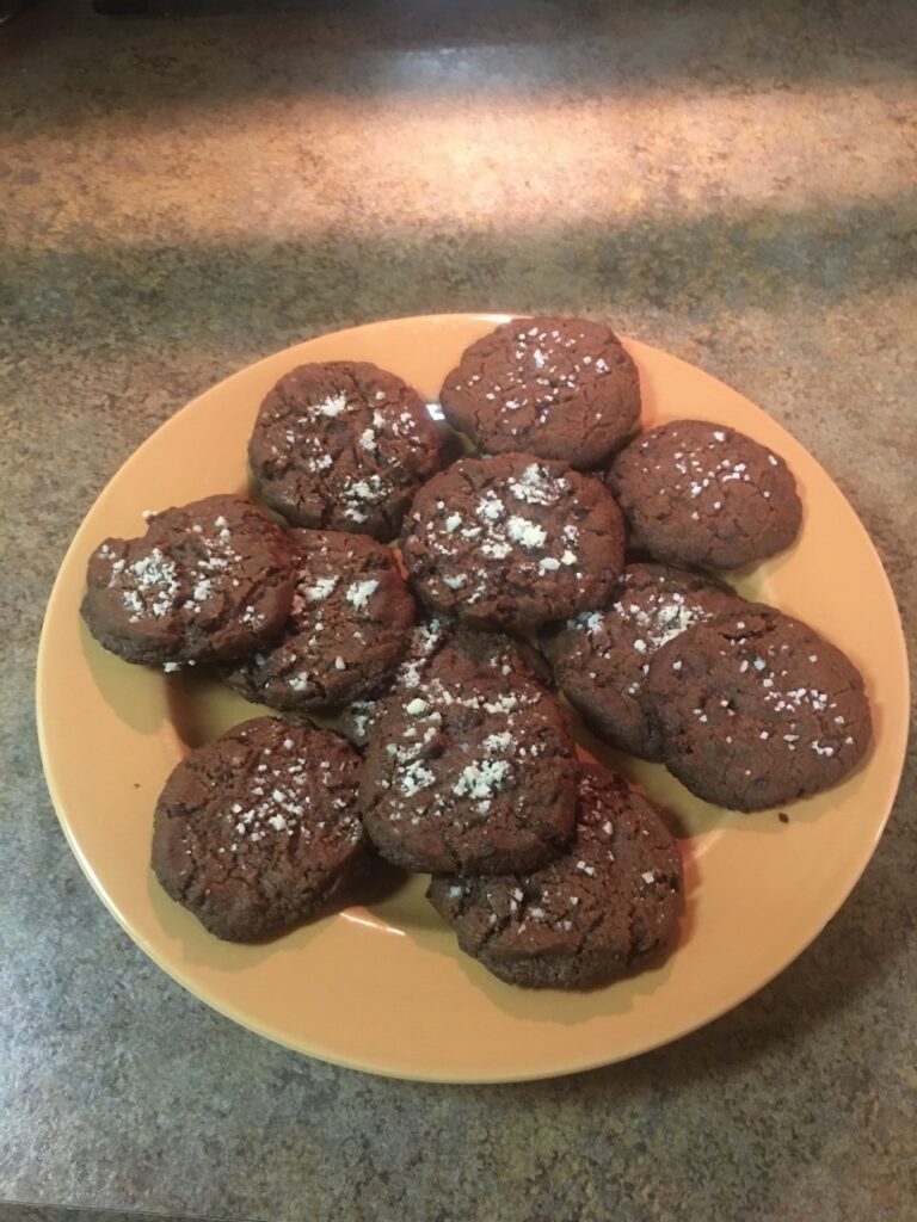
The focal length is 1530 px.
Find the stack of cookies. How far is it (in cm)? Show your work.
Pixel: (480, 654)
Edges: (108, 648), (835, 648)
Size in pixels = 835 − 108 = 727 px
Real size ≈ 22.3 cm
Depth = focal length × real size / size in pixels = 1530 × 22.3 / 727 = 46.9 cm
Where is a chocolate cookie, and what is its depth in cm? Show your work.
Pixel: (576, 898)
Edges: (473, 956), (674, 844)
Size in pixels = √((674 − 473)² + (956 − 844)²) = 230 px
Real size ≈ 6.6 cm
Depth = focal length × real size / size in pixels = 1530 × 6.6 / 230 = 43.9 cm
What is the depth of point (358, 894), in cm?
46.7
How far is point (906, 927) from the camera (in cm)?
50.1
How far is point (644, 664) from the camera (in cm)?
47.7
